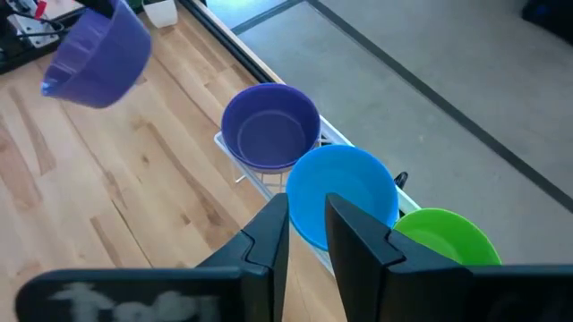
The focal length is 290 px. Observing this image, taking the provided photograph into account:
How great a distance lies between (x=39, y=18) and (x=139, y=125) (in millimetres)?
362

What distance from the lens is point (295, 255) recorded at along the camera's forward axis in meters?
0.475

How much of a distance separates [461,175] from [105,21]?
161.3cm

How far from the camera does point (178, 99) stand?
60.2 centimetres

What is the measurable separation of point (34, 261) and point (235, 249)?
1.863 ft

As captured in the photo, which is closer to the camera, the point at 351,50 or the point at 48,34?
the point at 48,34

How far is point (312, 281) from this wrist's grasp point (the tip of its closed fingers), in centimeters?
39.0

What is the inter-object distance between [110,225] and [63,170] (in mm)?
150

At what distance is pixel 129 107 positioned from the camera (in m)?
0.589

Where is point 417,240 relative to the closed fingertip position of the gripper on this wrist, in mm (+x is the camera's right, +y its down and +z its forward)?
(139, 72, 222)

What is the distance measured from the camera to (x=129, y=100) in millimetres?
597

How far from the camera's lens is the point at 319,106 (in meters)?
1.629

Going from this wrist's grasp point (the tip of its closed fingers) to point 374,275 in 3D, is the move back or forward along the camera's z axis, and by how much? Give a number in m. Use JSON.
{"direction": "back", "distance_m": 0.043}

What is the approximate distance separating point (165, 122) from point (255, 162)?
29.9 cm

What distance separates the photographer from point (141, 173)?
1.733ft

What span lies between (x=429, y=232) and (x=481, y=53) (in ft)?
6.697

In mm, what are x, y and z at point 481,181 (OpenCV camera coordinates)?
(988, 105, 1468)

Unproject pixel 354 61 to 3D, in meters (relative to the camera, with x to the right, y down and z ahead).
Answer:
(0.422, -0.609, 1.790)

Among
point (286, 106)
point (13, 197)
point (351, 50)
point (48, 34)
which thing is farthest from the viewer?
point (351, 50)

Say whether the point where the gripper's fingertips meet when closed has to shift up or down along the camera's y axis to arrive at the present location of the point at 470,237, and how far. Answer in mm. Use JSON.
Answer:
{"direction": "down", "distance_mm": 65}

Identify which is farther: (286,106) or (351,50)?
(351,50)

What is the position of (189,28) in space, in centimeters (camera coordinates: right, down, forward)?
(-23.2, -31.7, 69.6)

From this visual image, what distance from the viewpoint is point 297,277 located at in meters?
0.460

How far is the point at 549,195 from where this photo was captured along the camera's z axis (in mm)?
1450

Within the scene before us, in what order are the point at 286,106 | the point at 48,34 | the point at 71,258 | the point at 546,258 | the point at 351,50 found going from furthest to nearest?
1. the point at 351,50
2. the point at 546,258
3. the point at 48,34
4. the point at 71,258
5. the point at 286,106

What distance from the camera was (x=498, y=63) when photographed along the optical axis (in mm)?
1830

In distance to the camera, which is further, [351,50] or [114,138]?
[351,50]
